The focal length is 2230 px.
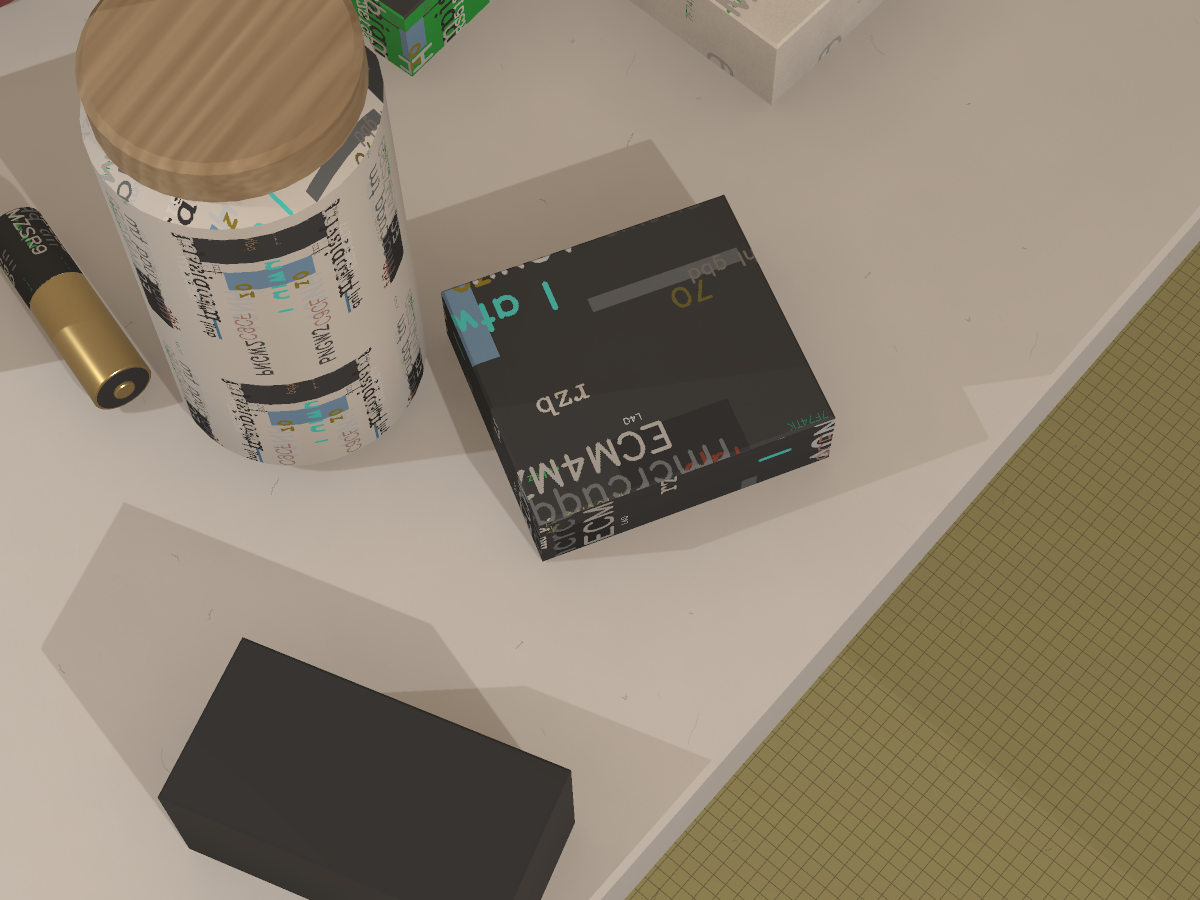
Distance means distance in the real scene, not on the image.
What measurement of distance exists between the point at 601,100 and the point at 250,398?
6.41 inches

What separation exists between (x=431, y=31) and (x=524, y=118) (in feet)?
0.127

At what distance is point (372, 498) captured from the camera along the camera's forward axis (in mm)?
624

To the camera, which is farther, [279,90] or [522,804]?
[522,804]

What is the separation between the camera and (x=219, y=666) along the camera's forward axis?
0.602 meters

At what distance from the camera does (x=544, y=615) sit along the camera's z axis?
608mm

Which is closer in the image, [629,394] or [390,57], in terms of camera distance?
[629,394]

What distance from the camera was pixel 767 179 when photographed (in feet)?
2.197

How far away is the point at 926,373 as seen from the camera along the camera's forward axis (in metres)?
0.640

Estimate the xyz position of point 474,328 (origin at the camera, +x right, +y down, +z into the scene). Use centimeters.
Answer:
(-3.5, -3.4, 61.9)

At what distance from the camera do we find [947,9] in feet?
2.287

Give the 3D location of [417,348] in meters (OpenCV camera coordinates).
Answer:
(-0.051, -0.028, 0.620)

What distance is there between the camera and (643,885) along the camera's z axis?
126.3 cm

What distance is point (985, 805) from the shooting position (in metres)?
1.282

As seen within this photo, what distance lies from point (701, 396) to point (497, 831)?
0.139 meters

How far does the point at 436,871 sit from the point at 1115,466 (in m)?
0.923

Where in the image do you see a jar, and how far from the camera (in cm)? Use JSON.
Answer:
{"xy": [259, 215], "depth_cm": 51.1}
